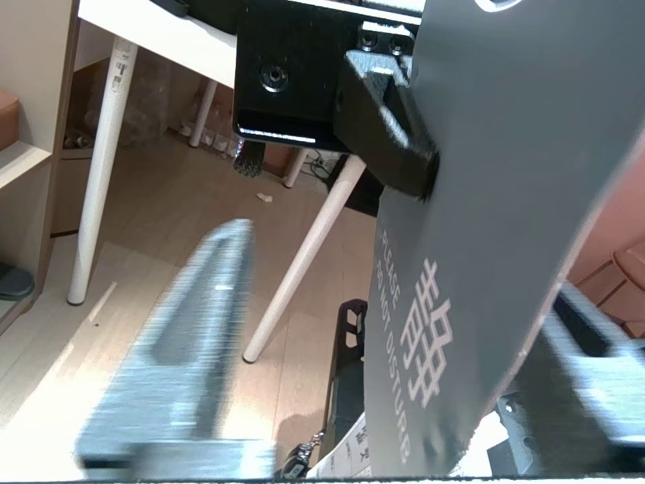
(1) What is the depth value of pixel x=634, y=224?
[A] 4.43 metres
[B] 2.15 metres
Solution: [B] 2.15 metres
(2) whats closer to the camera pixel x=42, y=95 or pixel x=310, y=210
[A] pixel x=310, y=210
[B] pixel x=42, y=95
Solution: [B] pixel x=42, y=95
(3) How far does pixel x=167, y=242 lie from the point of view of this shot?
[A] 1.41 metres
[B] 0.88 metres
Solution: [A] 1.41 metres
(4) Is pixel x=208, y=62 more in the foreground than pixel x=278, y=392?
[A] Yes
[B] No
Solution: [A] Yes
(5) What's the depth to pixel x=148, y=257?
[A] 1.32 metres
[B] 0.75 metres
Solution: [A] 1.32 metres
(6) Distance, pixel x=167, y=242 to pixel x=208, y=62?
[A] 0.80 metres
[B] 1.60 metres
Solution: [A] 0.80 metres
